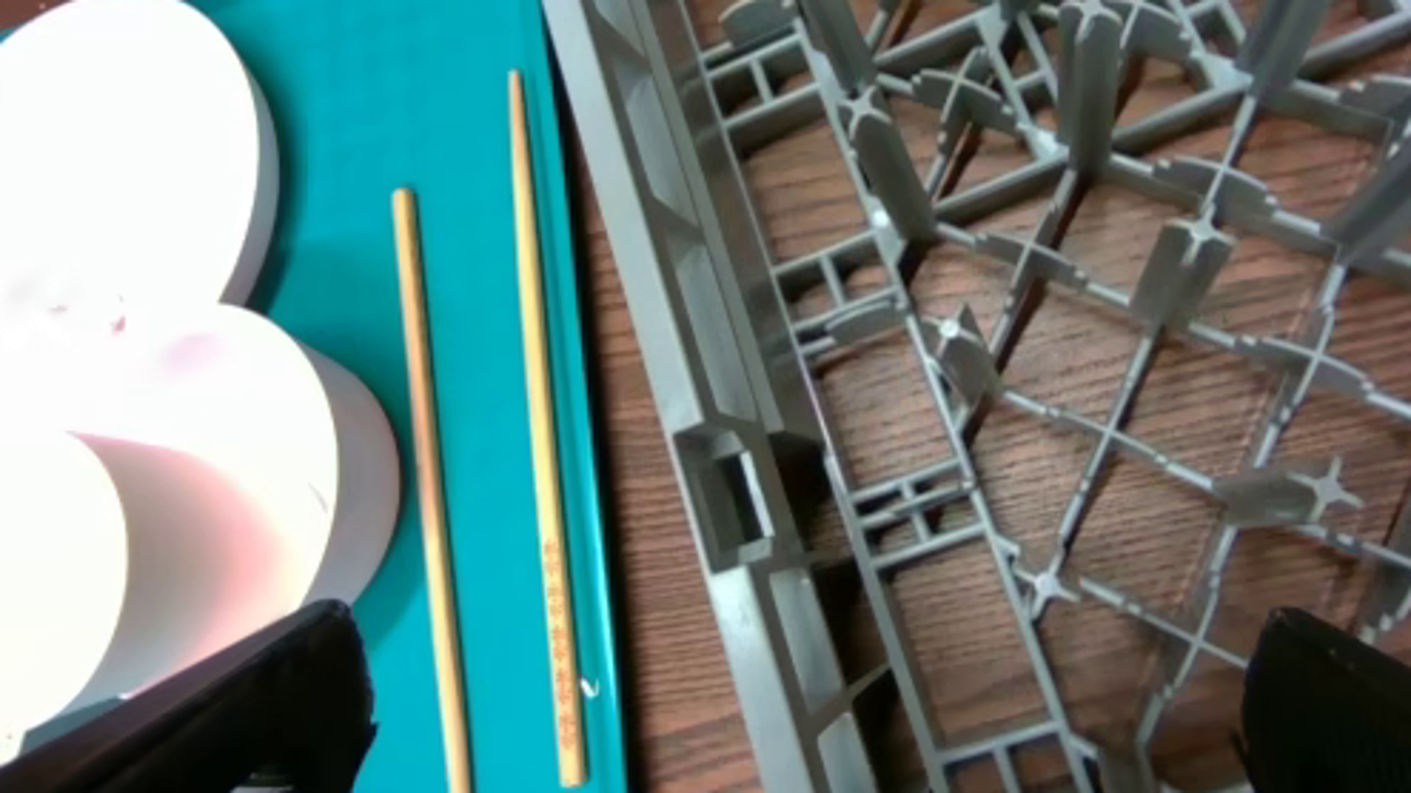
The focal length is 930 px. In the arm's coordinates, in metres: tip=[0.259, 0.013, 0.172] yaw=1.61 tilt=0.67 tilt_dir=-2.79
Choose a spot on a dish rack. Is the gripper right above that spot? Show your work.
Dish rack: at (1184, 235)
Where the gripper would land: (950, 561)
Gap right in the image ≈ 0.055 m
Gap up in the image ≈ 0.067 m
Image right, in the arm's axes = (cos(yaw), sin(yaw)) = (cos(1.61), sin(1.61)) = (-0.039, 0.999)
Image up, in the arm's axes = (-sin(yaw), cos(yaw)) = (-0.999, -0.039)
Move = gap right · image right + gap up · image up = 0.055 · (-0.039, 0.999) + 0.067 · (-0.999, -0.039) = (-0.069, 0.052) m
New position = tip + move = (0.259, 0.013) + (-0.069, 0.052) = (0.190, 0.065) m
Distance to move = √((-0.069)² + 0.052²) = 0.086 m
Lined up (within 0.02 m)? 0.086 ≥ 0.02, so no
